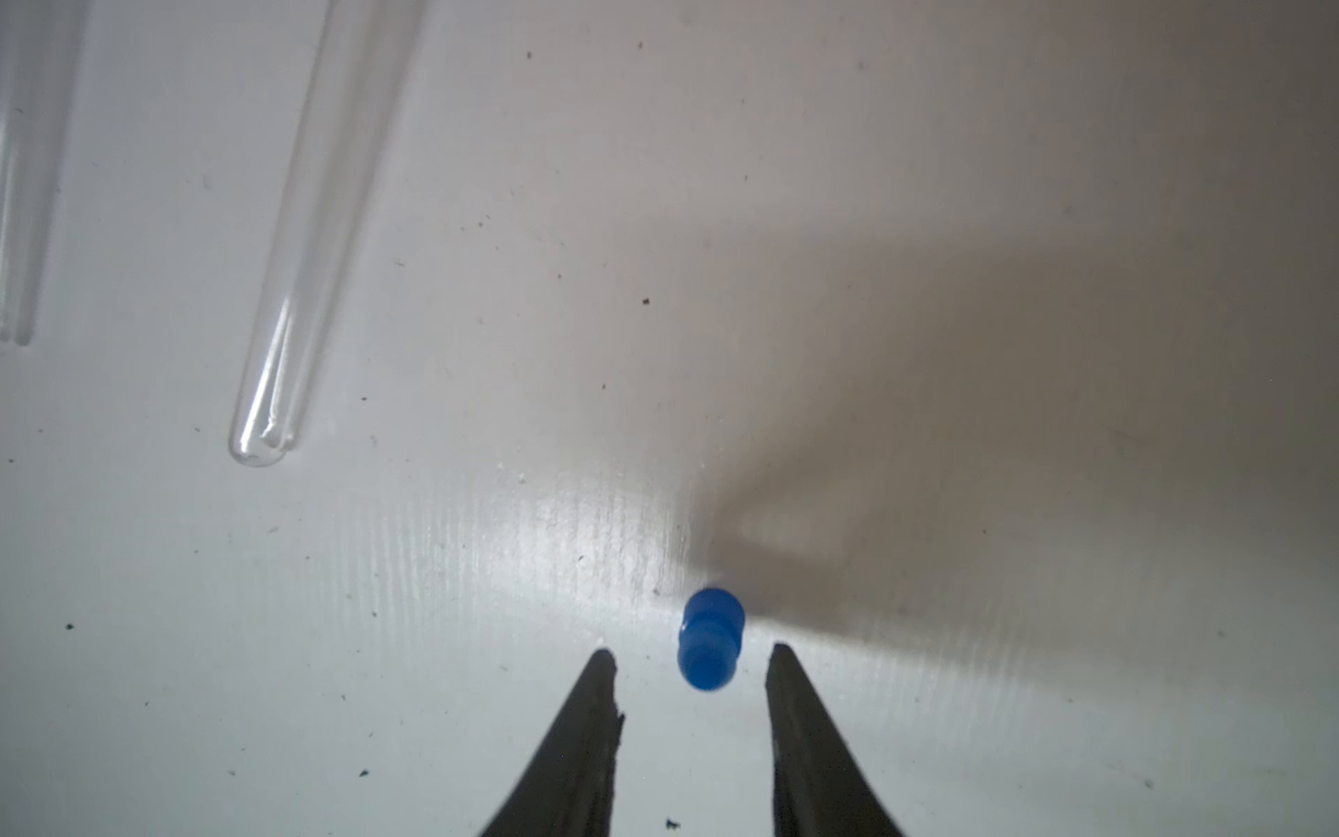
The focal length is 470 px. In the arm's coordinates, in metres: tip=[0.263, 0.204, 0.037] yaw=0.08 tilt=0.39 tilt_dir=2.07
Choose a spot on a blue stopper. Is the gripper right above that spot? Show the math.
Blue stopper: at (713, 612)
Spot straight below the gripper: (692, 640)
Gap right in the picture ~ 0.004 m
Gap up in the picture ~ 0.001 m
Picture right, in the arm's axes = (cos(yaw), sin(yaw)) = (cos(0.08), sin(0.08)) = (0.997, 0.080)
Picture up, in the arm's axes = (-sin(yaw), cos(yaw)) = (-0.080, 0.997)
Move = gap right * picture right + gap up * picture up = 0.004 * (0.997, 0.080) + 0.001 * (-0.080, 0.997) = (0.004, 0.001) m
Target = tip + move = (0.263, 0.204) + (0.004, 0.001) = (0.267, 0.205) m
Length of the move = sqrt(0.004**2 + 0.001**2) = 0.004 m
Lined up (within 0.02 m)? 0.004 < 0.02, so yes
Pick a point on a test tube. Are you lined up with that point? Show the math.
Test tube: at (369, 30)
Spot straight below the gripper: (692, 640)
Gap right in the picture ~ -0.088 m
Gap up in the picture ~ 0.137 m
Picture right, in the arm's axes = (cos(yaw), sin(yaw)) = (cos(0.08), sin(0.08)) = (0.997, 0.080)
Picture up, in the arm's axes = (-sin(yaw), cos(yaw)) = (-0.080, 0.997)
Move = gap right * picture right + gap up * picture up = -0.088 * (0.997, 0.080) + 0.137 * (-0.080, 0.997) = (-0.099, 0.130) m
Target = tip + move = (0.263, 0.204) + (-0.099, 0.130) = (0.164, 0.334) m
Length of the move = sqrt((-0.099)**2 + 0.130**2) = 0.163 m
Lined up (within 0.02 m)? 0.163 >= 0.02, so no
